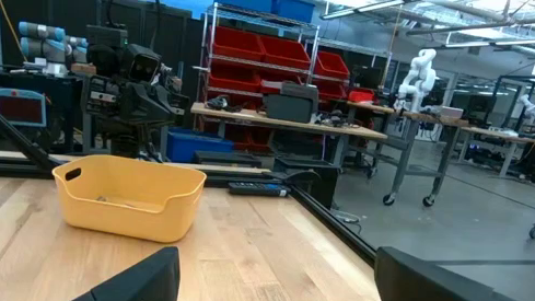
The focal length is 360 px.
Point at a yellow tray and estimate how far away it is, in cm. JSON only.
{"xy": [129, 197], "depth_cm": 61.0}
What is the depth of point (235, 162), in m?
2.444
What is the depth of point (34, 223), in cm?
49.8
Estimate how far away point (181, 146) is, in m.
2.674
